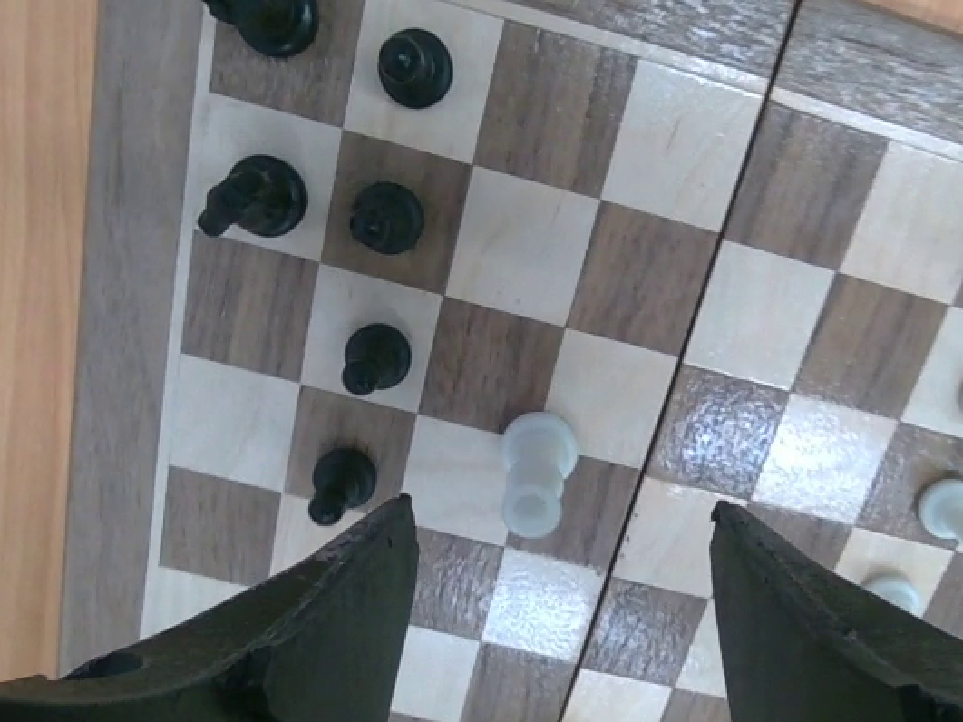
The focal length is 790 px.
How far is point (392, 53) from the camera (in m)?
0.161
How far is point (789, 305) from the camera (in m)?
0.186
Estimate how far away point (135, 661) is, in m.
0.075
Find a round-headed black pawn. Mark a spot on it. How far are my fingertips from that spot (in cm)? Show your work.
Where the fingertips would meet: pixel (563, 517), depth ≈ 14.9 cm
Round-headed black pawn: pixel (414, 68), depth ≈ 15.9 cm
Forward = object depth - fingertip depth = 15.9 - 14.9 = 1.0 cm
Right of the fingertips ≈ -3.1 cm
Down from the fingertips ≈ -9.0 cm
Total distance = √(forward² + right² + down²) = √(1.0² + (-3.1)² + (-9.0)²) = 9.6 cm
